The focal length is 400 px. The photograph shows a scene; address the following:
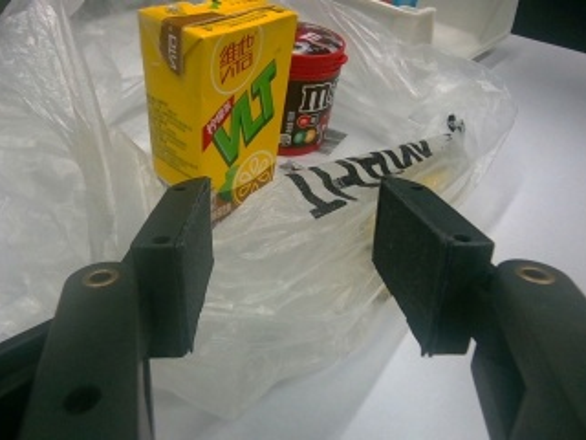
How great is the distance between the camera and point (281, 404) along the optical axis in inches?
6.27

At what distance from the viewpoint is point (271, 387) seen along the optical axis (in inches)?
6.41

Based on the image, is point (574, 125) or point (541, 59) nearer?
point (574, 125)

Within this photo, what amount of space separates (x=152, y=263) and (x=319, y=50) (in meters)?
0.21

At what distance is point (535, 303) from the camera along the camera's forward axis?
0.214 feet

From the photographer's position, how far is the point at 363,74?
307 mm

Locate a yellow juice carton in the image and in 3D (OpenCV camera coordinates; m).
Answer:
(215, 98), at (-0.035, -0.055, 0.176)

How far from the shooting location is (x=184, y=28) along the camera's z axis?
155mm

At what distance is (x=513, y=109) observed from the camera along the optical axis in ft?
0.90

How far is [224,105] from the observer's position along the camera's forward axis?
184 mm

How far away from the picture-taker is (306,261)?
5.62 inches

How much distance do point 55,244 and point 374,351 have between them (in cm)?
15.1

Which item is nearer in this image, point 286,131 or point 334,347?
point 334,347

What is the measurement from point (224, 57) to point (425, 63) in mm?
207

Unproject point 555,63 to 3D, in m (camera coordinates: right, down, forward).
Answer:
(0.336, -0.201, 0.527)

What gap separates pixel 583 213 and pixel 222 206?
0.25m

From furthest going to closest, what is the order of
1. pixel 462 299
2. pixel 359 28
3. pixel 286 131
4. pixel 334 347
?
1. pixel 359 28
2. pixel 286 131
3. pixel 334 347
4. pixel 462 299

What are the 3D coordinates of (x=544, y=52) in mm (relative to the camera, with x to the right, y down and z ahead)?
(340, -227, 556)
